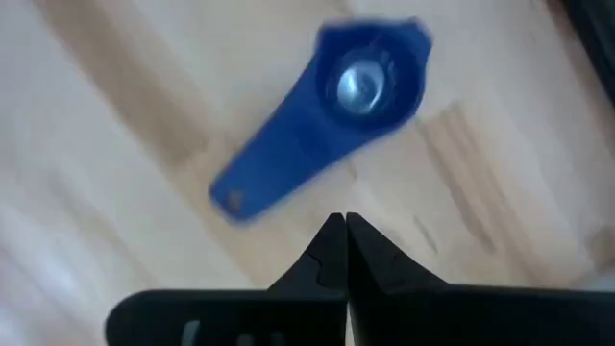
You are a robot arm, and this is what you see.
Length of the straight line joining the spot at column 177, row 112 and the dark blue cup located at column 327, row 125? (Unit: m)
0.080 metres

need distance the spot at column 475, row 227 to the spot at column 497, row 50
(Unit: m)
0.098 metres

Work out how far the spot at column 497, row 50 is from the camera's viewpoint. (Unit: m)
0.164 metres

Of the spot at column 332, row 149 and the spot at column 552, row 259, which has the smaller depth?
The spot at column 332, row 149

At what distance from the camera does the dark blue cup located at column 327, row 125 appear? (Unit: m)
0.151 metres

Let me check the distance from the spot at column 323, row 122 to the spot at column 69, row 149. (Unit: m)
0.136 metres

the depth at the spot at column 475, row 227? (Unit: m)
0.179 metres

